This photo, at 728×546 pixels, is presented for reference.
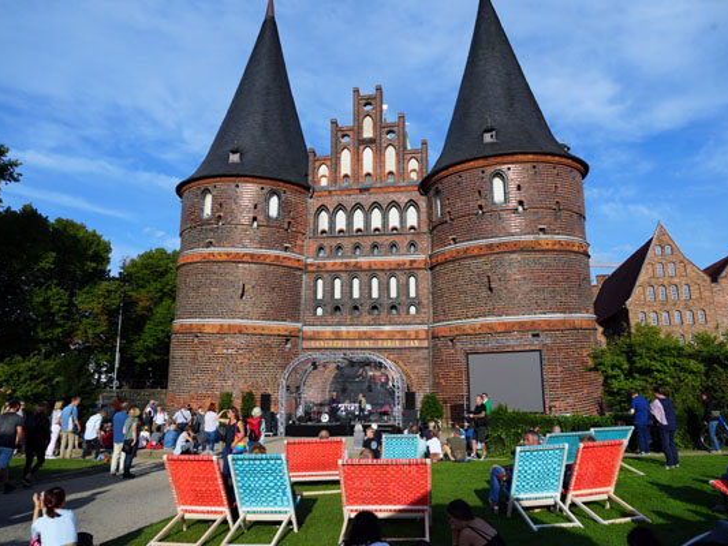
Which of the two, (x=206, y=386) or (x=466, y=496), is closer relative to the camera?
(x=466, y=496)

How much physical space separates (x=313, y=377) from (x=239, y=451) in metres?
15.8

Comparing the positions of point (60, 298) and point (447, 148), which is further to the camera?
point (60, 298)

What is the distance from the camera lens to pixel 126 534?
6.76 metres

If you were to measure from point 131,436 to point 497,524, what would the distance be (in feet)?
27.2

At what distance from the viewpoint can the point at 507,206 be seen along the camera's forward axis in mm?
20565

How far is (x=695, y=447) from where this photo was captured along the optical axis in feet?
42.0

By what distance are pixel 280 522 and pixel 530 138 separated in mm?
18745

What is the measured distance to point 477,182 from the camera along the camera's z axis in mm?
21245

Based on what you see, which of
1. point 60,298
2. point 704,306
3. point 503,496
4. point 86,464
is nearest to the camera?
point 503,496

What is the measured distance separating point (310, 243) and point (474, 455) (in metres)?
14.5

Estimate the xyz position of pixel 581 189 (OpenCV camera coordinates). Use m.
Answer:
(9.51, -3.68, 21.98)

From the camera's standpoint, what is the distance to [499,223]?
67.2ft

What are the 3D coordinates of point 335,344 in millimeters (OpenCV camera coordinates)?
(-1309, 3292, 23502)

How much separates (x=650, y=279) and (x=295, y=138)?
2863cm

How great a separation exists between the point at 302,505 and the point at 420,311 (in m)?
15.8

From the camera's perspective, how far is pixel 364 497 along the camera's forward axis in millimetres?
6259

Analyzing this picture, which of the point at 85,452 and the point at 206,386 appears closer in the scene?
the point at 85,452

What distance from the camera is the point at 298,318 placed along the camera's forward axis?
23.8 meters

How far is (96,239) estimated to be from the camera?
115 feet

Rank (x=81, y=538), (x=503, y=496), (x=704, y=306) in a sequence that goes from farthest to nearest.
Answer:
(x=704, y=306) > (x=503, y=496) > (x=81, y=538)

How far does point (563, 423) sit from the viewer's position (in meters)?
13.4

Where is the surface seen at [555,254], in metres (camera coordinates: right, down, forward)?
(7.67, -0.74, 20.17)
